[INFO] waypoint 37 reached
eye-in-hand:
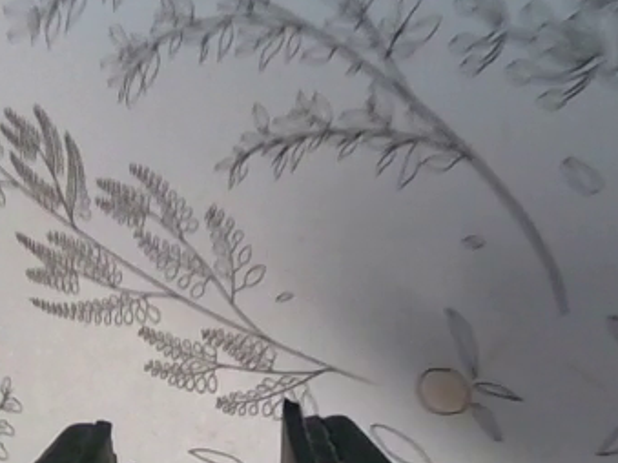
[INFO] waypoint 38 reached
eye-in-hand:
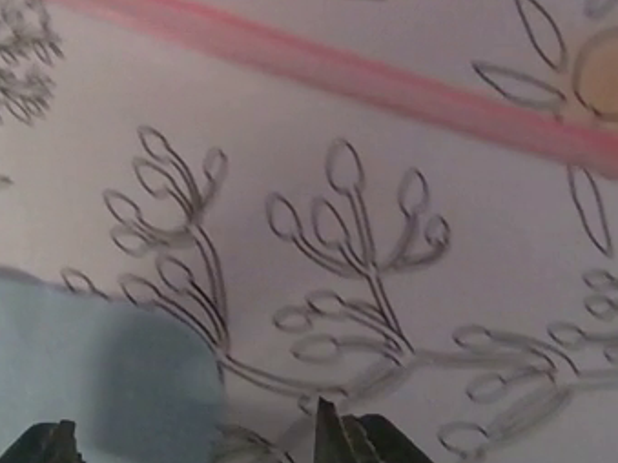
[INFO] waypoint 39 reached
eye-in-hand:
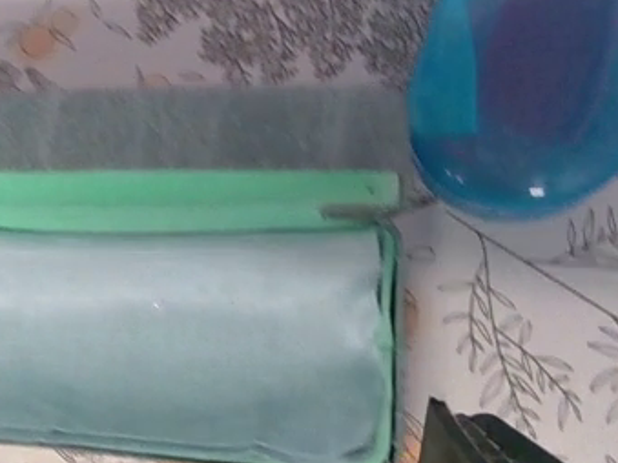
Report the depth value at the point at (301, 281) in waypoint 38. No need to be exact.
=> 10cm
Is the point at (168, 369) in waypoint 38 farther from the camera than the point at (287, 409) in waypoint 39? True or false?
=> false
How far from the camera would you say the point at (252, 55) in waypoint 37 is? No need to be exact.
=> 14cm
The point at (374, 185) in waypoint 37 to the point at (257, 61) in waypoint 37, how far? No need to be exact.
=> 3cm
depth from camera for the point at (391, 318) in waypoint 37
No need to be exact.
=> 14cm
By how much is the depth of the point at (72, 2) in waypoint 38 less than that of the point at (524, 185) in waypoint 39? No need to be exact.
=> 10cm
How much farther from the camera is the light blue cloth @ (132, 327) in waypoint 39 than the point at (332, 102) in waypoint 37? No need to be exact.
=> 8cm
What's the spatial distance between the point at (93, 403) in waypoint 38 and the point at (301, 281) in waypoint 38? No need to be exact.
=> 3cm
